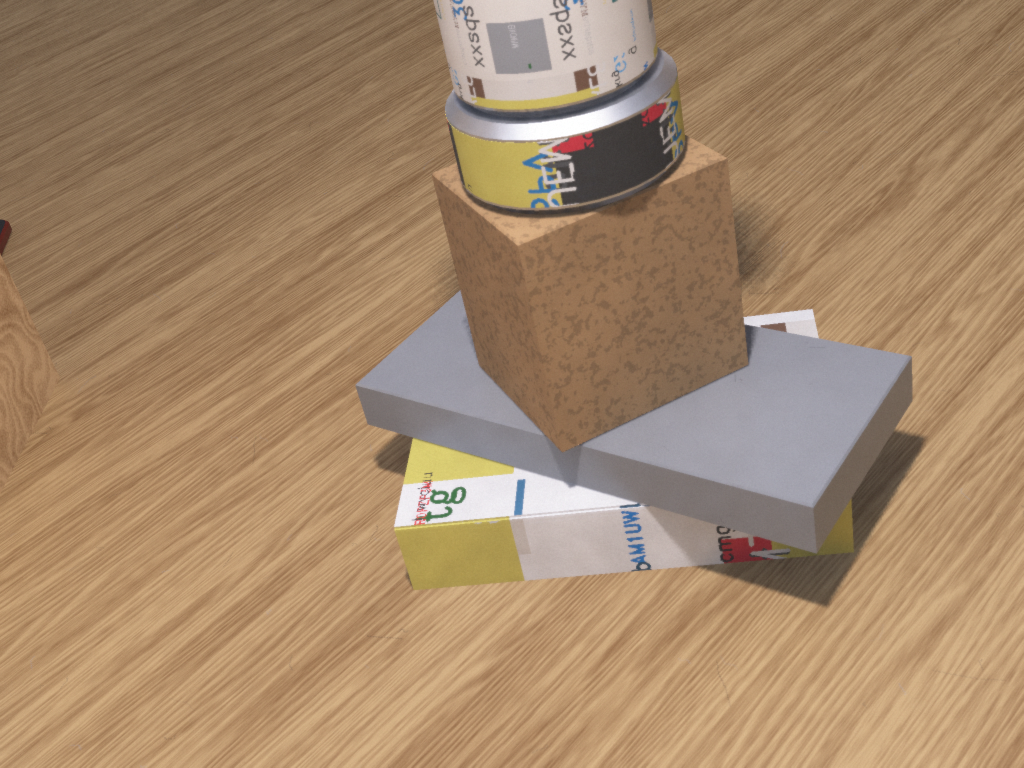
What's the distance to the point at (502, 308) from the camera position? Answer: 48.8 centimetres.
the can at (571, 148) further from lens than the point at (488, 357)
Yes or no? Answer: No.
How far away from the viewer does the box at (686, 451) sit? Answer: 48.2 centimetres.
How far away from the viewer does the point at (733, 256) sit? Answer: 48.8 centimetres.
